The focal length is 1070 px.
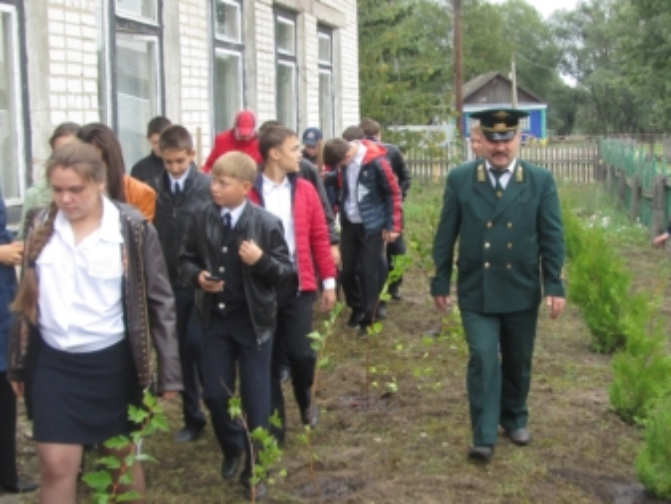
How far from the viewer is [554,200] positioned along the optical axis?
19.0 feet

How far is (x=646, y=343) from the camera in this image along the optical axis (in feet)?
22.0

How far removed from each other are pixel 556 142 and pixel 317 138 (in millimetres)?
57291

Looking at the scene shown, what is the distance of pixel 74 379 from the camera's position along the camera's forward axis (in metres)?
3.68

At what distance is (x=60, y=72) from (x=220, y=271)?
2678mm

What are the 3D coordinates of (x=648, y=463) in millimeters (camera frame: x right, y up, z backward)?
(1471, -999, -5223)

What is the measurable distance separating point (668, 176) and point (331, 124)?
485 centimetres

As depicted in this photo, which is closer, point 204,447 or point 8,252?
point 8,252

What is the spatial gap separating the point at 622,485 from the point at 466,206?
1616mm

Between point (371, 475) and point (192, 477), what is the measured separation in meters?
0.91

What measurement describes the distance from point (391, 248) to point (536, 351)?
5.62 ft

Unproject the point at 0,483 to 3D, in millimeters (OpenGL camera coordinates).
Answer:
(-1627, -1127, -5084)

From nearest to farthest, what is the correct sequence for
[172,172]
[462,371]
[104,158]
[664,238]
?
[104,158] → [172,172] → [462,371] → [664,238]

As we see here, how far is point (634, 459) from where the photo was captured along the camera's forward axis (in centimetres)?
596

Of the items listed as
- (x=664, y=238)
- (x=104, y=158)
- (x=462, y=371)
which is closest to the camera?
(x=104, y=158)

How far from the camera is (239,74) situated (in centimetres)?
1169

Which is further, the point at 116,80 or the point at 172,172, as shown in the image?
the point at 116,80

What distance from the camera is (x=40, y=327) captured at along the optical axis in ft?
12.1

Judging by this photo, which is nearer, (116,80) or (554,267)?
(554,267)

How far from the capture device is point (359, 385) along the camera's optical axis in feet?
24.5

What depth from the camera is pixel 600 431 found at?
6435 mm

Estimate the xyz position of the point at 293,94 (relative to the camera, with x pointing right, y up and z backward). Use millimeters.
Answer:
(-550, 2058, -13966)

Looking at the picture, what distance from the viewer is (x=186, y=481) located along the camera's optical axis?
534 cm
